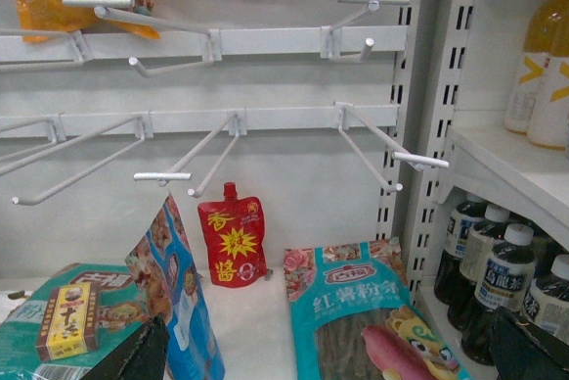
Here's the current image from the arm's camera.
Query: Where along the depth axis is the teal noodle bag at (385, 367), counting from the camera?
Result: Approx. 0.438 metres.
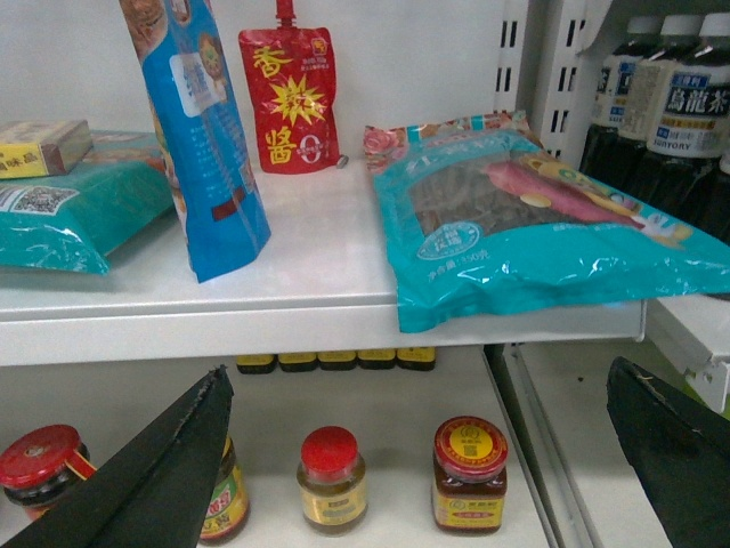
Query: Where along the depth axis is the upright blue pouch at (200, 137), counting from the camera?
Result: Approx. 0.276 metres.
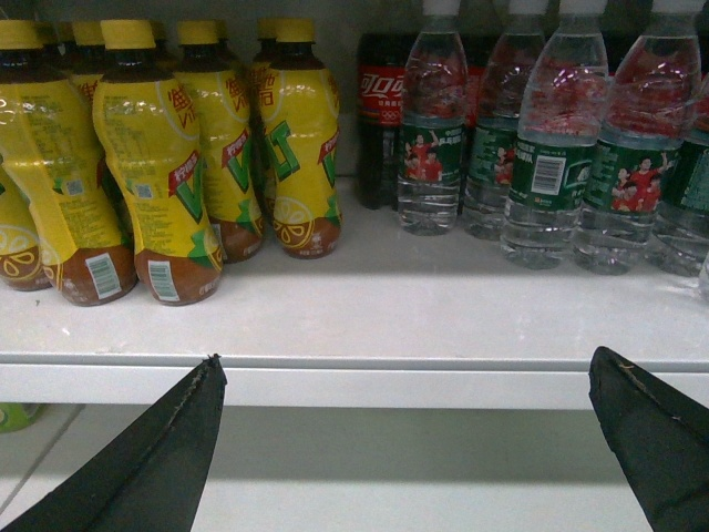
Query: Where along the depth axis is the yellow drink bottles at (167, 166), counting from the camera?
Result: Approx. 0.304 metres.
